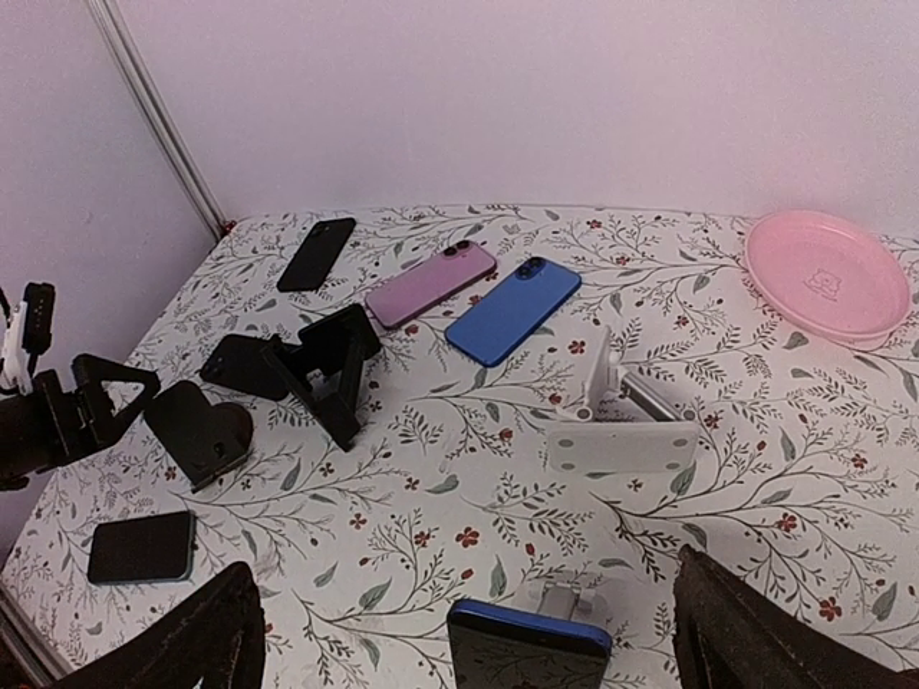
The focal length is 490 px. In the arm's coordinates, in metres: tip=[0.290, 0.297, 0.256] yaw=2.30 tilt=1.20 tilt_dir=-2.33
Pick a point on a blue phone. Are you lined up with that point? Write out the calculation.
Blue phone: pixel (493, 329)
Spot straight below the gripper: (526, 649)
Gap right in the image ≈ -0.020 m
Gap up in the image ≈ 0.308 m
Image right, in the arm's axes = (cos(yaw), sin(yaw)) = (cos(2.30), sin(2.30)) = (-0.666, 0.746)
Image up, in the arm's axes = (-sin(yaw), cos(yaw)) = (-0.746, -0.666)
Move = gap right × image right + gap up × image up = -0.020 × (-0.666, 0.746) + 0.308 × (-0.746, -0.666) = (-0.216, -0.220) m
New position = tip + move = (0.290, 0.297) + (-0.216, -0.220) = (0.074, 0.077) m
Distance to move = √((-0.216)² + (-0.220)²) = 0.308 m
Lined up (within 0.02 m)? 0.308 ≥ 0.02, so no
